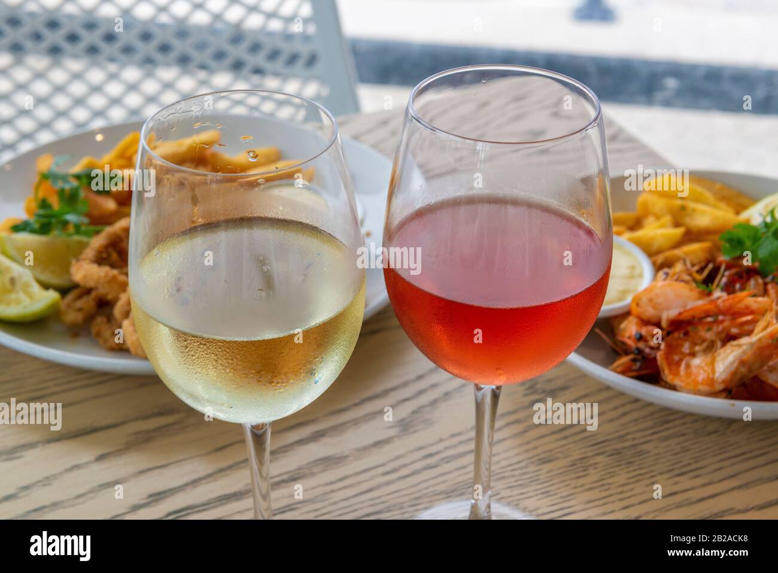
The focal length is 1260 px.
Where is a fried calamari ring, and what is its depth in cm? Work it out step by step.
Location: (105, 261)
Edges: (95, 291), (124, 217)
Apparent size = √((124 − 95)² + (291 − 217)²) = 79 px
Physical size ≈ 4.3 cm
Depth = focal length × physical size / apparent size = 1260 × 4.3 / 79 = 68.6 cm
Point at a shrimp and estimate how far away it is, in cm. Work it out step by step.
Location: (720, 308)
Edges: (662, 317), (771, 300)
Apparent size = √((771 − 662)² + (317 − 300)²) = 110 px
Physical size ≈ 5.4 cm
Depth = focal length × physical size / apparent size = 1260 × 5.4 / 110 = 61.9 cm
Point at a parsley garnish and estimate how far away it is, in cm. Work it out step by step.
Location: (66, 205)
Edges: (46, 235), (84, 169)
Apparent size = √((84 − 46)² + (235 − 169)²) = 76 px
Physical size ≈ 4.3 cm
Depth = focal length × physical size / apparent size = 1260 × 4.3 / 76 = 71.3 cm
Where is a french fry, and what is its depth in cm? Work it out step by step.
Location: (686, 212)
Edges: (637, 201), (738, 222)
Apparent size = √((738 − 637)² + (222 − 201)²) = 103 px
Physical size ≈ 5.8 cm
Depth = focal length × physical size / apparent size = 1260 × 5.8 / 103 = 71.0 cm
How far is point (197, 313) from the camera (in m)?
0.472
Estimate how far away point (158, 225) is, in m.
0.482
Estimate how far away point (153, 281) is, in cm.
48.5
